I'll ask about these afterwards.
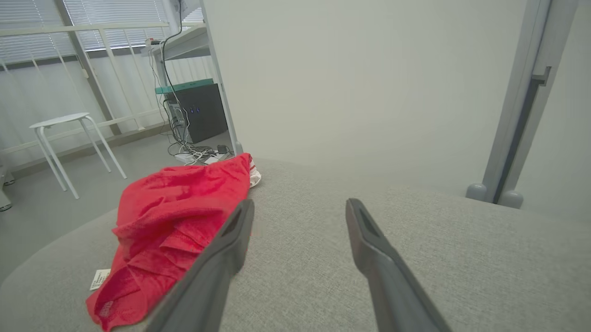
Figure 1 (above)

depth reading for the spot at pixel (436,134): 56.4 cm
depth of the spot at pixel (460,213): 27.4 cm
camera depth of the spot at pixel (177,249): 21.8 cm
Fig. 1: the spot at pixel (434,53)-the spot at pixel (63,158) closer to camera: the spot at pixel (434,53)
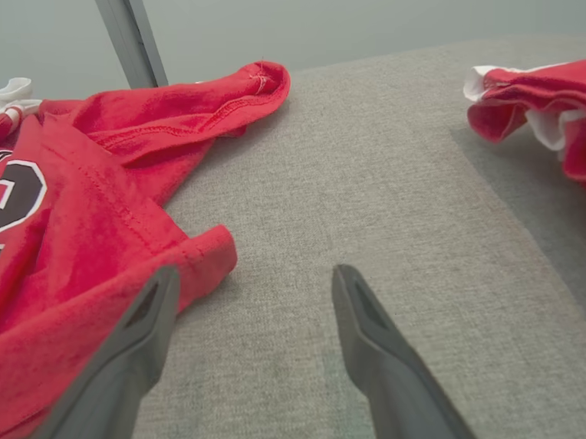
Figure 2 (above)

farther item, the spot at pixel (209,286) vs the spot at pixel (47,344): the spot at pixel (209,286)
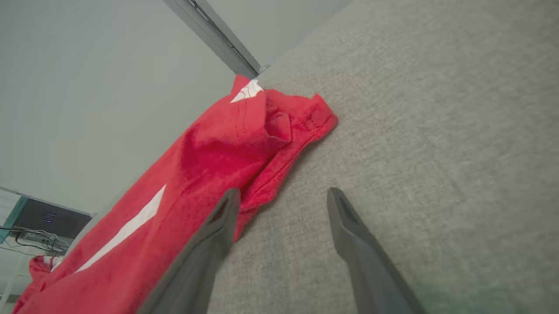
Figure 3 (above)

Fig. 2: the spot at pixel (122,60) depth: 58.5 cm
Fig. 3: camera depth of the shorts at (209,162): 13.3 cm
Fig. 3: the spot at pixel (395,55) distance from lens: 12.8 cm
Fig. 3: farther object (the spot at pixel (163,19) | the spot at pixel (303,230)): the spot at pixel (163,19)
